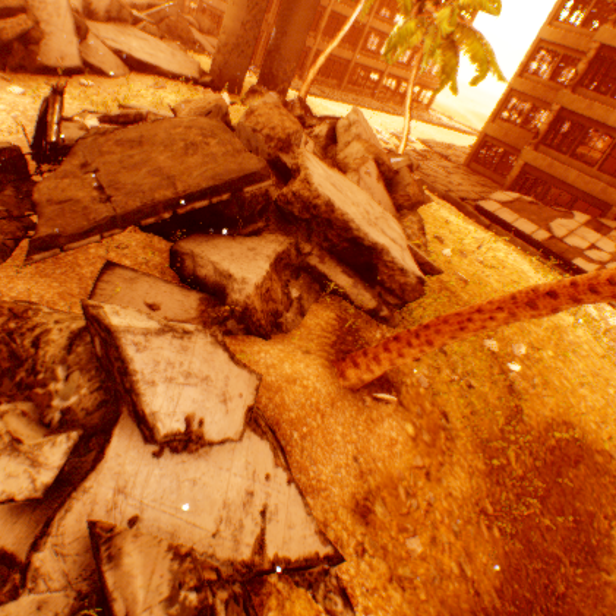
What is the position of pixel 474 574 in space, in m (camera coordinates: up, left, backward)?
(-3.84, -2.38, -7.61)

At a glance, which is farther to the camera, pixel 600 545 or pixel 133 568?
pixel 600 545

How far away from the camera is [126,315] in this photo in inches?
177

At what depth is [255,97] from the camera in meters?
19.8

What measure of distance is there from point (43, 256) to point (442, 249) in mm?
11215

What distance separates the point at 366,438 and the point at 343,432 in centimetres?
46

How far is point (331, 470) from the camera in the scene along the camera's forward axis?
6318mm

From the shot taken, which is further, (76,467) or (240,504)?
(240,504)

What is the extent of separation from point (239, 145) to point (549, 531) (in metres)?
9.43

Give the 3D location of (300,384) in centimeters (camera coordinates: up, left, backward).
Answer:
(-101, 14, -662)

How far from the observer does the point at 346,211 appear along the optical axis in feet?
27.1

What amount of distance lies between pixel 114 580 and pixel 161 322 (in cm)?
226

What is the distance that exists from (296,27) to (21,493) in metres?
22.6

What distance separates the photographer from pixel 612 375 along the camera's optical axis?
14.0 m

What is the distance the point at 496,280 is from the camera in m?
14.0

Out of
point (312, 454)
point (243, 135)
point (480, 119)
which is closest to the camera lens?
point (312, 454)

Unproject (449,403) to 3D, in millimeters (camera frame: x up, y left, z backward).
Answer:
(-1639, -2480, -8890)

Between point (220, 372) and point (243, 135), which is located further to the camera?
point (243, 135)

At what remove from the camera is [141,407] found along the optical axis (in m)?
4.26

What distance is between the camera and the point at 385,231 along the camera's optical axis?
9087 millimetres

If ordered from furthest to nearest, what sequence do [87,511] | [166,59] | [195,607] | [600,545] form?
[166,59]
[600,545]
[87,511]
[195,607]

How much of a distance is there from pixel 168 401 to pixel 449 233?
44.2ft

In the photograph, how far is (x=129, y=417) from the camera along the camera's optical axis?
4.35 meters
